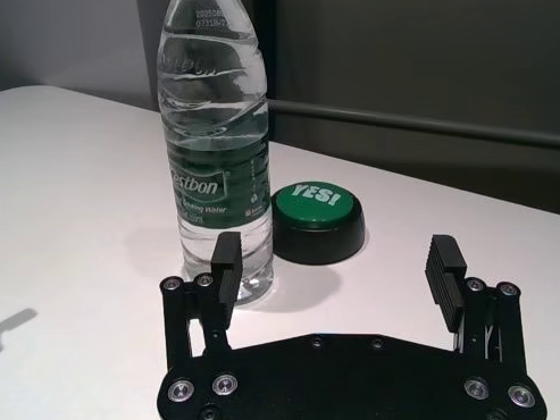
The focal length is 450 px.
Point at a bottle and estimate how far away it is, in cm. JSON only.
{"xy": [210, 69], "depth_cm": 22.1}
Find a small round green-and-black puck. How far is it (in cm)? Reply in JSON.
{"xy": [317, 215], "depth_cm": 35.0}
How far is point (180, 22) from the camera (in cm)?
21.6
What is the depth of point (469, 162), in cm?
96.4
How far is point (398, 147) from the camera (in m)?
1.005
